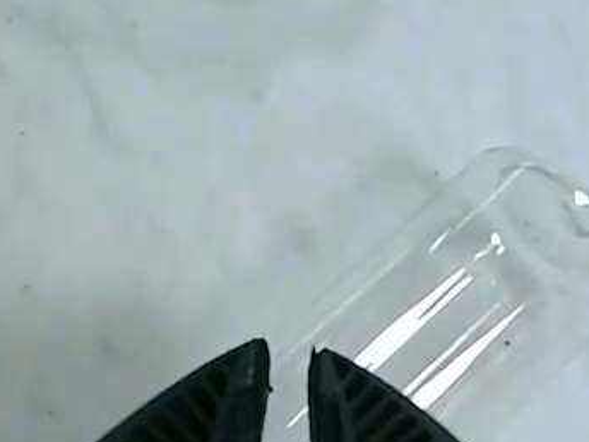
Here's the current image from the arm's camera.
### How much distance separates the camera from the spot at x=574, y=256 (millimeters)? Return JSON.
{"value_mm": 181}

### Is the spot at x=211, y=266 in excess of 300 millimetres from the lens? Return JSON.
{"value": false}

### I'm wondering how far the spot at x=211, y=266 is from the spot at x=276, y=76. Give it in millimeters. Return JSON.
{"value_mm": 48}

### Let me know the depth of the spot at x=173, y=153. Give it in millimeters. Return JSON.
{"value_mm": 180}

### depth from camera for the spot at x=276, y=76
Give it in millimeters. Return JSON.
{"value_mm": 187}

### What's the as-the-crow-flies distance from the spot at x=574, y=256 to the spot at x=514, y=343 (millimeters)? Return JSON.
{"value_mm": 26}

